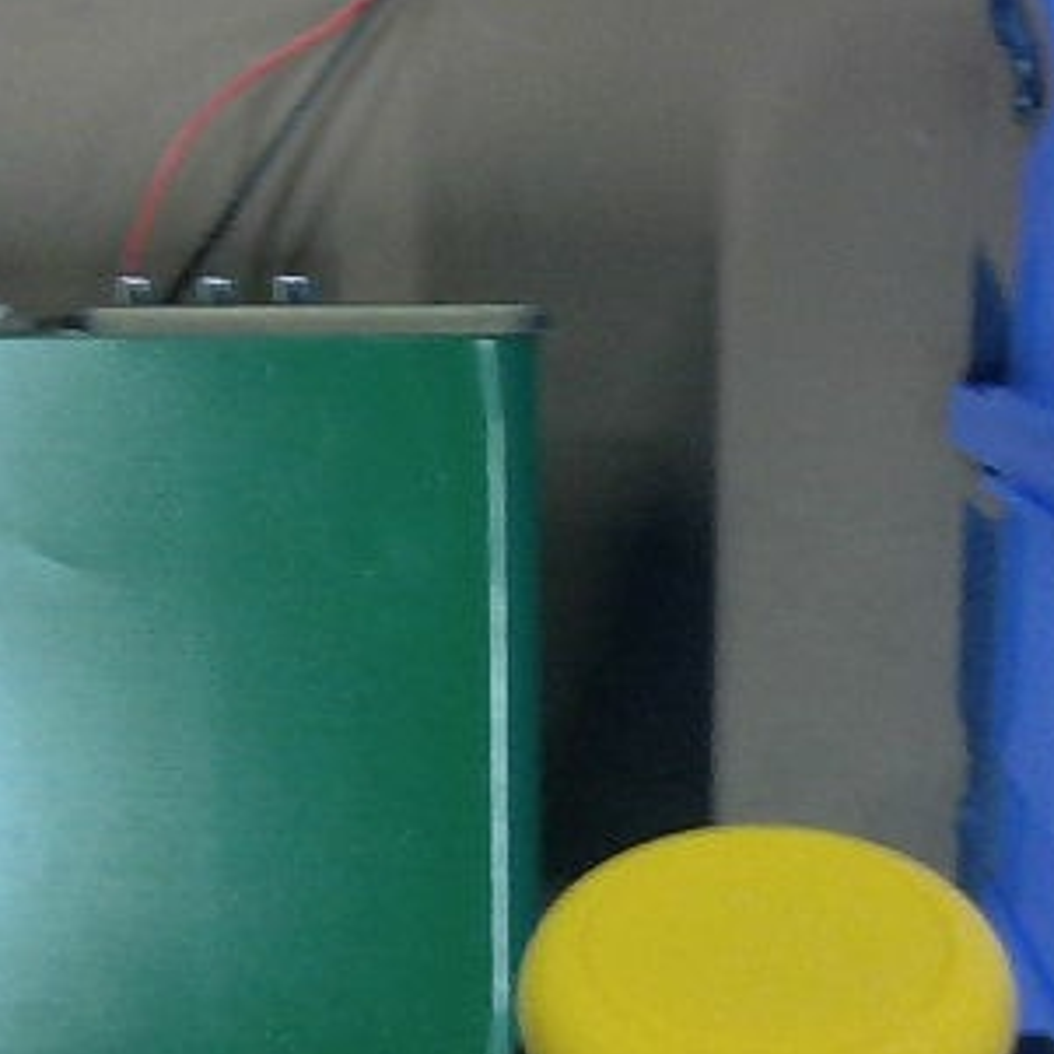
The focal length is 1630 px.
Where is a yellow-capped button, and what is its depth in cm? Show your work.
Location: (765, 1003)
Edges: (519, 1004), (1013, 1004)
Apparent span = 1013 - 519 = 494 px
Actual span: about 4.1 cm
Distance = focal length * actual span / apparent span = 1630 * 4.1 / 494 = 13.5 cm
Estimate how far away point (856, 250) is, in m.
0.36
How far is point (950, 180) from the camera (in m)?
0.36
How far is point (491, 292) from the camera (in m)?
0.36
